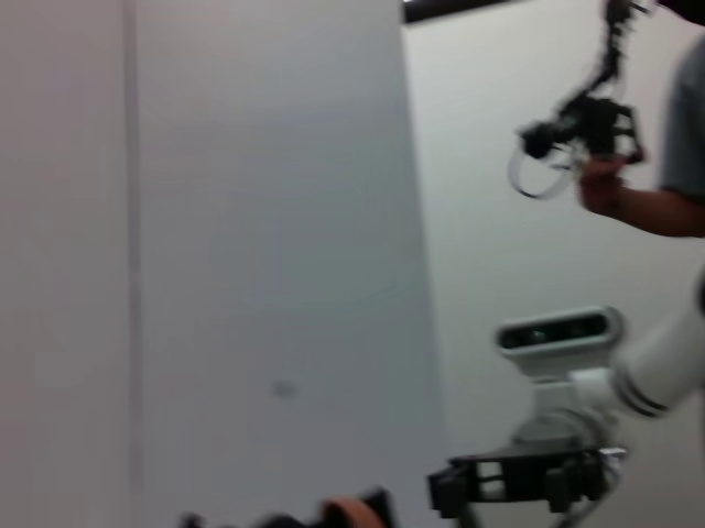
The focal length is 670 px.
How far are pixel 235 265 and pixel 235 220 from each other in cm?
5.7

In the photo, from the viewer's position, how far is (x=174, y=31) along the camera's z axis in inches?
34.64

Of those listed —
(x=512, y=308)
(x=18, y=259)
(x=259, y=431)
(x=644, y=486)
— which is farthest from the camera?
(x=512, y=308)

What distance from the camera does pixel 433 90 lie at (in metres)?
2.058

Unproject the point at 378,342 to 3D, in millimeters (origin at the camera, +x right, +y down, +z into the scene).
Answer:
(40, 91, 802)

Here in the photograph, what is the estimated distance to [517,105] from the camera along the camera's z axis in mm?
2004

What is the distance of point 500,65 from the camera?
2.035 m

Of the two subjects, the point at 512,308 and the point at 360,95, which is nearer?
the point at 360,95

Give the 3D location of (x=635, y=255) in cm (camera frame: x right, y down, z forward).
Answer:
(80.5, -3.1, 188.2)

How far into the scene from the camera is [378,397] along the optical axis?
0.791m

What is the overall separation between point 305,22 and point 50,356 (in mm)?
504

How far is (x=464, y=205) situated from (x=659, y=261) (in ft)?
1.813

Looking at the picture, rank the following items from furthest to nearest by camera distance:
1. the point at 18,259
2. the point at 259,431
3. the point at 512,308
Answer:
the point at 512,308 > the point at 259,431 > the point at 18,259

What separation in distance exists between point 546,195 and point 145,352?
1450 mm

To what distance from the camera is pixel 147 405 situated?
81.9cm

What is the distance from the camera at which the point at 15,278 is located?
0.686 m

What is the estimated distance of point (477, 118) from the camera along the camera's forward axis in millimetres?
2015

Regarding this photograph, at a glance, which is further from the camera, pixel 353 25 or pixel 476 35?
pixel 476 35

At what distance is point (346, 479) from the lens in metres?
0.775

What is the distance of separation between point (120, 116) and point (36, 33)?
0.151m

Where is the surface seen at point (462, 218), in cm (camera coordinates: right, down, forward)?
(34.4, -14.4, 197.7)

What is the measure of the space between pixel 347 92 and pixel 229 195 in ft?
0.643
